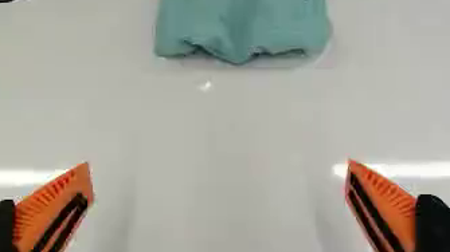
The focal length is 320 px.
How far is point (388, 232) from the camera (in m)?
0.135
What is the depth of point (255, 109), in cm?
31.7
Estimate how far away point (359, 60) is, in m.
0.362
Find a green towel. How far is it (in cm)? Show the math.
Position in the image: (237, 11)
Endpoints: (159, 13), (324, 7)
Size in the image = sqrt((324 - 159)^2 + (13 - 7)^2) = 165 px
Real size: about 20.2 cm
Depth = focal length * real size / size in the image = 320 * 20.2 / 165 = 39.2 cm
